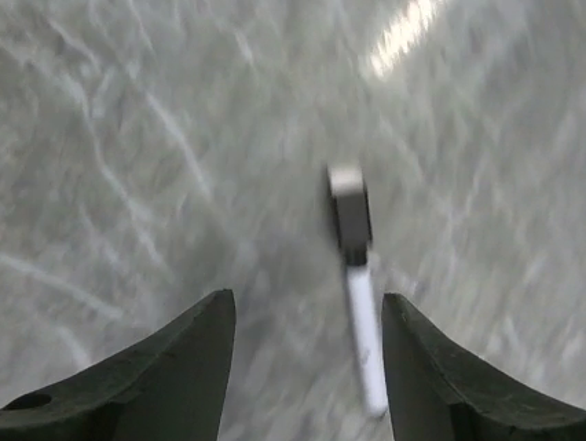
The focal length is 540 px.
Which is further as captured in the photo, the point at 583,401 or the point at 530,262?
the point at 583,401

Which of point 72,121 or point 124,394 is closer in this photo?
point 124,394

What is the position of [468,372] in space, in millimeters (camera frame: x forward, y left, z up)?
(87, -29, -25)

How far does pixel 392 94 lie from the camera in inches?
7.58

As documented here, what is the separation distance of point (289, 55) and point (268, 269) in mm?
80

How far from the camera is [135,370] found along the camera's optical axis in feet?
0.301

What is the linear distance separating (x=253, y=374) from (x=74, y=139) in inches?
4.54

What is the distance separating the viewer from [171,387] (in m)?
0.094

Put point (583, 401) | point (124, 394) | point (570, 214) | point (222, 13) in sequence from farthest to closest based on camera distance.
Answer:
1. point (583, 401)
2. point (570, 214)
3. point (222, 13)
4. point (124, 394)

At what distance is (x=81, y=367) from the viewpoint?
22.3 centimetres

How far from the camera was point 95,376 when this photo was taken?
8.9 centimetres

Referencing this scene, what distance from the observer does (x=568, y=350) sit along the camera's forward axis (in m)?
0.232

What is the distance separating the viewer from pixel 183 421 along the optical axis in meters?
0.101

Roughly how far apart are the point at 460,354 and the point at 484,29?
0.439 ft

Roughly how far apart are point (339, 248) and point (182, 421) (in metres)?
0.119

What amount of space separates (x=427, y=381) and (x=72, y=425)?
2.03 inches

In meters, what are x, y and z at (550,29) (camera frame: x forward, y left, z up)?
(0.187, -0.091, 0.068)

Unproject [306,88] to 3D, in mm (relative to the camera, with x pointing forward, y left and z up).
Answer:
(191, -5, 46)

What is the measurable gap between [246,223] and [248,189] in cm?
1.3

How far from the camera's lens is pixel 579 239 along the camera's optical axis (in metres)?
0.214

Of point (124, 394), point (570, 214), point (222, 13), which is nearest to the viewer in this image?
point (124, 394)

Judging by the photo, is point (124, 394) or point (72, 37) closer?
point (124, 394)

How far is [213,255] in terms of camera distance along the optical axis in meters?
0.209
